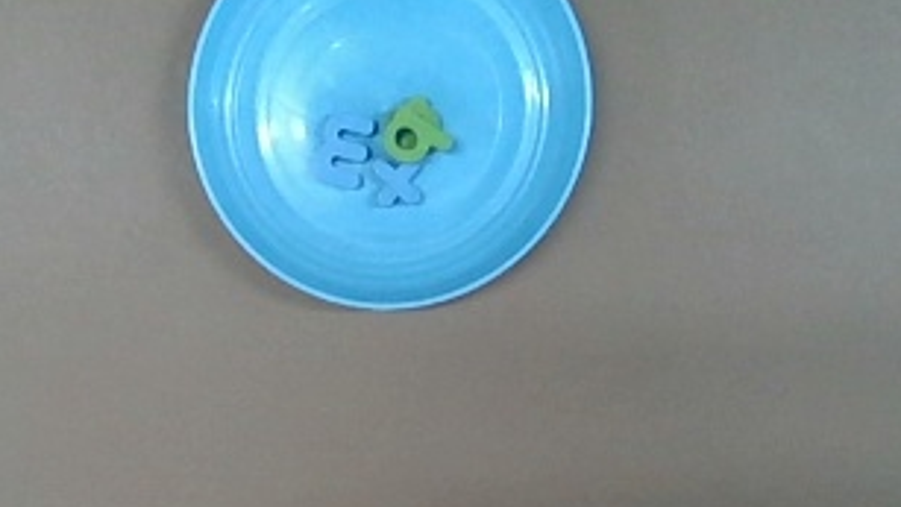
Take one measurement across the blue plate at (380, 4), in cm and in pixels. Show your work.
Real size ≈ 19.9 cm
Opposite edges: (189, 104), (591, 104)
Size in pixels = 591 - 189 = 402 px
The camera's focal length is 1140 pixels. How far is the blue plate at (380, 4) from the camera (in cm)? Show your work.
Depth = focal length * real size / size in pixels = 1140 * 19.9 / 402 = 56.4 cm
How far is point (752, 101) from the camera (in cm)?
58.2
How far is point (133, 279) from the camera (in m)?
0.603
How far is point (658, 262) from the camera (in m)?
0.596
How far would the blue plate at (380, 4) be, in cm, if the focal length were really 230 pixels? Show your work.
Depth = focal length * real size / size in pixels = 230 * 19.9 / 402 = 11.4 cm
